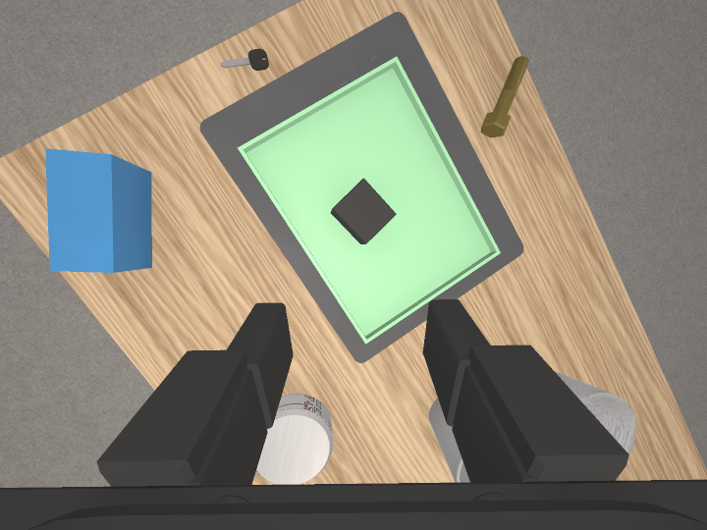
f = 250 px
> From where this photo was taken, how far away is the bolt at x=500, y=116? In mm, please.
~273 millimetres
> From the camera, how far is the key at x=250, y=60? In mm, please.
~255 millimetres
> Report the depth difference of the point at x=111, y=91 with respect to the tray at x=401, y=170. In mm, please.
~731 millimetres
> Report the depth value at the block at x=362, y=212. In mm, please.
~246 millimetres
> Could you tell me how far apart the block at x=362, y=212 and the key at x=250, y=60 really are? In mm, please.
~193 millimetres
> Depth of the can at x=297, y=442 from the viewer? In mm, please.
~258 millimetres
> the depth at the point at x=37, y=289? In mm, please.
~1031 millimetres
